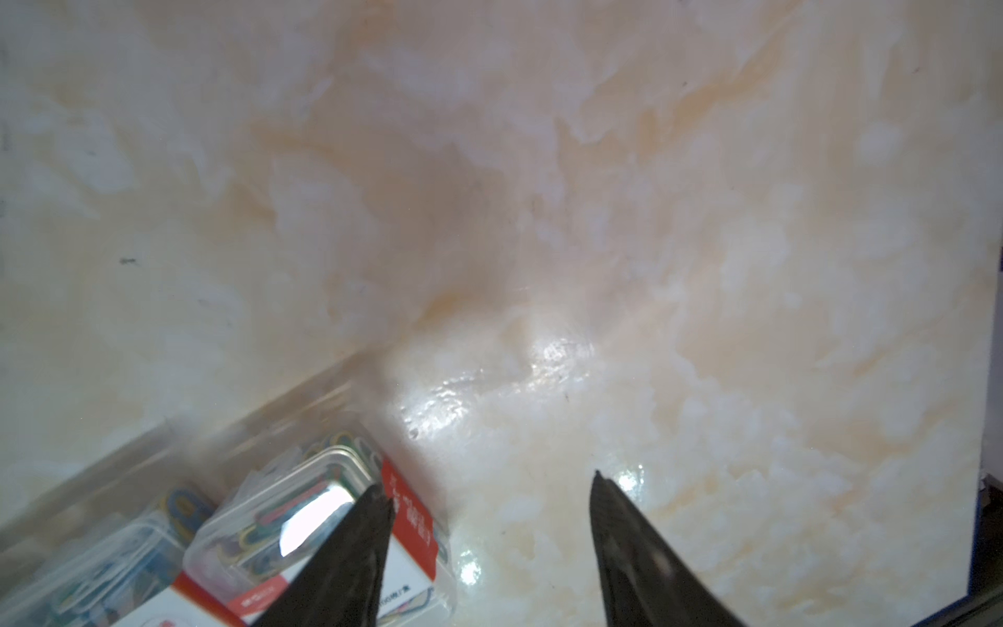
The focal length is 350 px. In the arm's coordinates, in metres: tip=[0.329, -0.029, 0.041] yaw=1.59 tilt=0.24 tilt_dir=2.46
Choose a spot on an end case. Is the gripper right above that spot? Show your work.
End case: pixel (293, 526)
Spot straight below the gripper: (478, 427)
Error right in the picture ≈ -0.056 m
Error up in the picture ≈ -0.010 m
Picture right, in the arm's axes = (cos(yaw), sin(yaw)) = (cos(1.59), sin(1.59)) = (-0.019, 1.000)
Picture up, in the arm's axes = (-sin(yaw), cos(yaw)) = (-1.000, -0.019)
Move = error right × picture right + error up × picture up = -0.056 × (-0.019, 1.000) + (-0.010) × (-1.000, -0.019) = (0.011, -0.056) m
Goal = tip + move = (0.329, -0.029) + (0.011, -0.056) = (0.340, -0.085) m
Distance to move = √(0.011² + (-0.056)²) = 0.057 m
Lined up (within 0.02 m)? 0.057 ≥ 0.02, so no
